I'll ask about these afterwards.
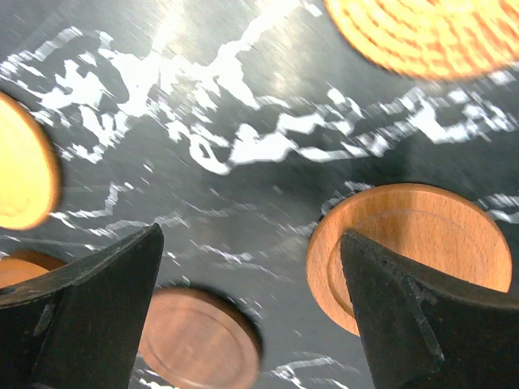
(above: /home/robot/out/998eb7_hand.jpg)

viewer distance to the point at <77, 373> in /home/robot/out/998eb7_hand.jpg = 8.2 cm
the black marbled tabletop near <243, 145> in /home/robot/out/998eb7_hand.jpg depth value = 15.2 cm
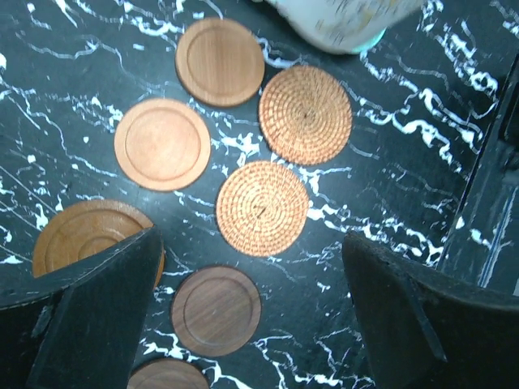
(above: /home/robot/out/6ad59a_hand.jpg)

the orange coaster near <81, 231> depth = 28.1 cm
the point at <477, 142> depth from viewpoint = 40.4 cm
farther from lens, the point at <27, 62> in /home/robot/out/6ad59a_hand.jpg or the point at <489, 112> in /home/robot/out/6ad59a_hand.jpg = the point at <489, 112> in /home/robot/out/6ad59a_hand.jpg
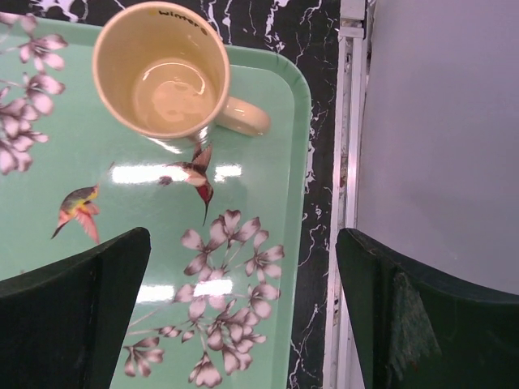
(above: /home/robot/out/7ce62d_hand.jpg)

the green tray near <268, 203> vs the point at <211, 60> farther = the green tray near <268, 203>
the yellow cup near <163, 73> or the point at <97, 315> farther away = the yellow cup near <163, 73>
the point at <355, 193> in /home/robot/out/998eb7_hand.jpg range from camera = 14.7 cm
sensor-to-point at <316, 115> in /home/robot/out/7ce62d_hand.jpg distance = 31.2 cm
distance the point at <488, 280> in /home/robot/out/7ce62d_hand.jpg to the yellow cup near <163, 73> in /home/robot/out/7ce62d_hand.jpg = 29.1 cm
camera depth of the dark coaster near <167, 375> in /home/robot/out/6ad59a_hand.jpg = 30.0 cm
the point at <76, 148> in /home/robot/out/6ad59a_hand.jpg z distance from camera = 29.0 cm
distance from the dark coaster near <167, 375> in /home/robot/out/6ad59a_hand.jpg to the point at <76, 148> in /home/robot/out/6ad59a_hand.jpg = 23.0 cm
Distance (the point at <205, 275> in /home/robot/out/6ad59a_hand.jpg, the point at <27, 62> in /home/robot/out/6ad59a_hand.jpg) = 25.3 cm
